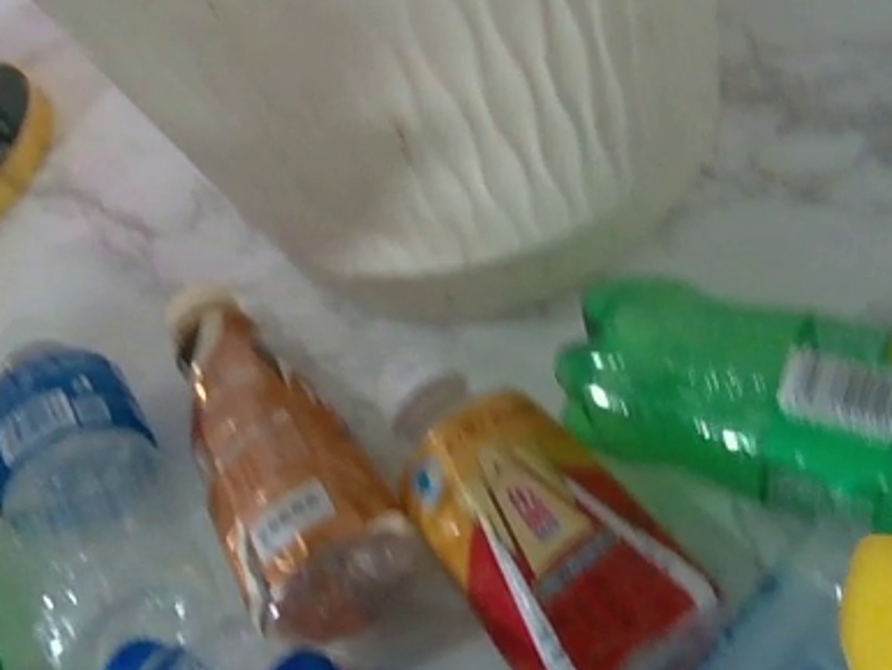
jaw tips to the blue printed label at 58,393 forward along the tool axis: 22 centimeters.
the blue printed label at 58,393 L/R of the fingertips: Left.
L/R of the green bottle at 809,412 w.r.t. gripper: Right.
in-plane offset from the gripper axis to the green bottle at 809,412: Right 11 centimeters, down 8 centimeters.
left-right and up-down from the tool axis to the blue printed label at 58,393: Left 13 centimeters, down 13 centimeters.
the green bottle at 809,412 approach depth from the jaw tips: 13 centimeters.
